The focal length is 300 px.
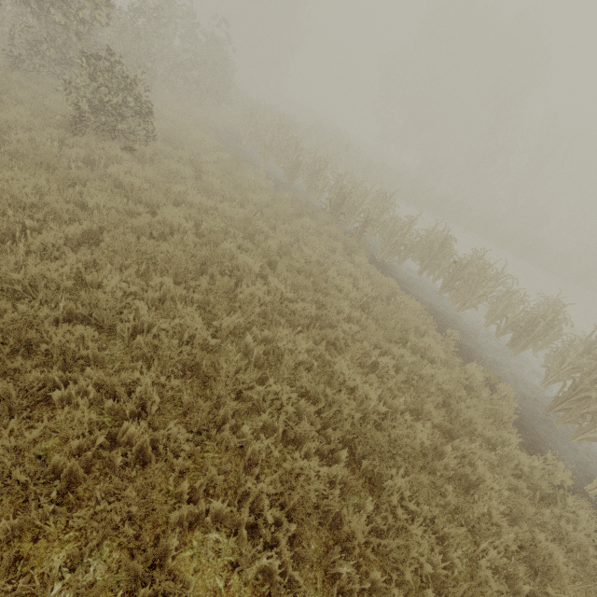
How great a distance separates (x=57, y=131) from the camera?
7832 mm

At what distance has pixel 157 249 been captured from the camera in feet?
19.1

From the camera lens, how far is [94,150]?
25.5 feet

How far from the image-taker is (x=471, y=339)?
8.99m

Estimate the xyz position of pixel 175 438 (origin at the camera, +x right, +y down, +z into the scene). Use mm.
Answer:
(-1360, 1556, 3309)

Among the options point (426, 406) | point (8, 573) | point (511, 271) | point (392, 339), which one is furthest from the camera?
point (511, 271)

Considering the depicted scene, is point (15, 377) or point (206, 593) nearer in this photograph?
point (206, 593)

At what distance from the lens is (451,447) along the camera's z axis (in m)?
5.02

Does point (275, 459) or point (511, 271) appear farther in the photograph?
point (511, 271)

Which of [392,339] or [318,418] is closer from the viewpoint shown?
[318,418]

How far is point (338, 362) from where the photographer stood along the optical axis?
4.99 meters

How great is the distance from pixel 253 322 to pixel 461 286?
25.2 ft

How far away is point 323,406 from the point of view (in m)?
4.84

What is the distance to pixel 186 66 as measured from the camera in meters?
17.1

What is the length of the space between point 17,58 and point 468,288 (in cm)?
1677

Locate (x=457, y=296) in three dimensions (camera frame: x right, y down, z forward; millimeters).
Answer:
(5420, -79, 10172)

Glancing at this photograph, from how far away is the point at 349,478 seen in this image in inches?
146

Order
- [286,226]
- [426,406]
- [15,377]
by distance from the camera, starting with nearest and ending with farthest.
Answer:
[15,377] → [426,406] → [286,226]

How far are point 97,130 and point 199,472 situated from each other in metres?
10.2

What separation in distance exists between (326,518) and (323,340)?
125 inches
